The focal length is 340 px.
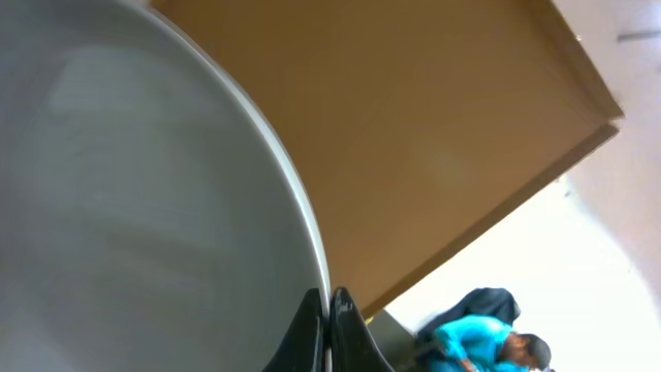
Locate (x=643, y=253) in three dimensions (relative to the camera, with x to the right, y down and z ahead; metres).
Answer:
(2.134, 0.456, 2.268)

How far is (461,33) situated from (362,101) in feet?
0.739

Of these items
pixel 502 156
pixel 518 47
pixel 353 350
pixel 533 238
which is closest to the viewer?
pixel 353 350

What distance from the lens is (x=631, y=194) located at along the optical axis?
211.0 cm

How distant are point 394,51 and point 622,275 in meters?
2.821

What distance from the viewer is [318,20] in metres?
0.628

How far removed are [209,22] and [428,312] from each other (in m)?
2.424

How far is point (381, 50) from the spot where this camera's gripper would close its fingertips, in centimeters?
63.2

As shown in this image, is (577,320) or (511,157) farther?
(577,320)

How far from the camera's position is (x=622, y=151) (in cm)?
200.0

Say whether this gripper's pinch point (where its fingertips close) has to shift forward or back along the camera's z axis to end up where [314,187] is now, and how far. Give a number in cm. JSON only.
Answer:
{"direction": "forward", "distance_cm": 63.0}

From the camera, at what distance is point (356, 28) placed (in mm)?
633

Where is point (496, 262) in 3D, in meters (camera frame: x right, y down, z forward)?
(1.170, 0.540, 2.372)

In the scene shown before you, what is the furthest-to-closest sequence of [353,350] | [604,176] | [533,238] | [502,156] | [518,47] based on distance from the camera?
[533,238], [604,176], [502,156], [518,47], [353,350]

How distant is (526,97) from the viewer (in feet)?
2.199

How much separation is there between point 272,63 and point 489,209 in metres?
0.564

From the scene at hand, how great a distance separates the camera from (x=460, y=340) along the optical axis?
85.48 inches

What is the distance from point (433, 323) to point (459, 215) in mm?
1993

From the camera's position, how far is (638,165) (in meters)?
2.032

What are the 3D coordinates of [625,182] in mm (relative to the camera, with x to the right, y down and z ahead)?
(1844, -29, 2082)

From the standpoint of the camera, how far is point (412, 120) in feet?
2.256

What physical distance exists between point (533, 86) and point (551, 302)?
2416 mm

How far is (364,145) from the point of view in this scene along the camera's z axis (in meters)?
0.700

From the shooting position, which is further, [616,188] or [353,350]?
[616,188]

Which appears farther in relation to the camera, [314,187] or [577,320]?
[577,320]

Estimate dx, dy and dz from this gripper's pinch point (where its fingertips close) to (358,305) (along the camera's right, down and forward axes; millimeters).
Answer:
(70, 267, 756)

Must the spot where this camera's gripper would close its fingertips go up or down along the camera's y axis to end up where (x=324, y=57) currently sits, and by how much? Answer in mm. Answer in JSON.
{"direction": "up", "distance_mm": 284}
